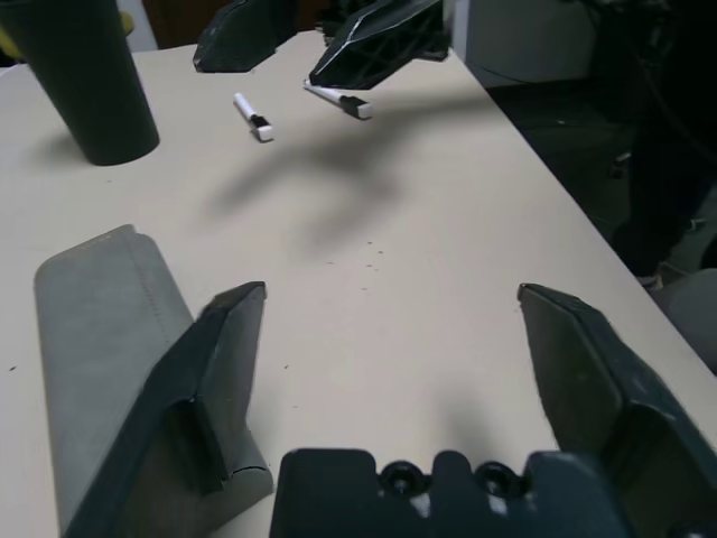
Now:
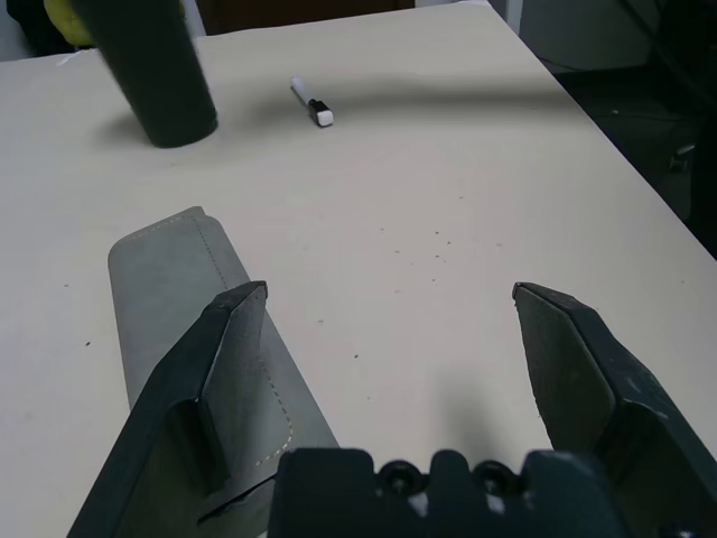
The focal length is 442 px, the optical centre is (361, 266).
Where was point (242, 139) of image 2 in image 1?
[182, 156]
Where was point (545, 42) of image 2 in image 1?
[491, 56]
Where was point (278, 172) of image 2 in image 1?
[217, 187]
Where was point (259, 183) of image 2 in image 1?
[198, 199]
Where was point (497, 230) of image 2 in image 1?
[427, 238]
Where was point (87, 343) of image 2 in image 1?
[13, 367]
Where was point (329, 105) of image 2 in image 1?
[271, 121]
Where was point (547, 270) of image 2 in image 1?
[471, 275]
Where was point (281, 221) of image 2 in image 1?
[219, 236]
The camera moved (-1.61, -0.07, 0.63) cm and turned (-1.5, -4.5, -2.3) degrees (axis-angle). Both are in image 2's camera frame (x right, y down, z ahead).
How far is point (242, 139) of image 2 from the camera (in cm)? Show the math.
In image 1: (182, 156)
Lens distortion: small
With the camera's turn undone = (182, 156) rotated by (1.5, 4.5, 2.3) degrees = (225, 141)
Disparity in x = 225 - 242 = -17 px
Pixels from centre = 225 - 361 = -136 px
Depth = (focal length * move right - pixels from centre * move ahead) / disparity = (442 * (-1.61) - (-136) * 0.63) / (-17) = (-711.62 - (-85.68)) / (-17) = -625.94 / (-17) = 36.8 cm
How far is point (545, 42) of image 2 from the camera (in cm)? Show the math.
In image 1: (491, 56)
Lens distortion: small
With the camera's turn undone = (491, 56) rotated by (1.5, 4.5, 2.3) degrees = (541, 42)
Disparity in x = 541 - 545 = -4 px, too small to triangulate
Depth by eye ~ 209.0 cm
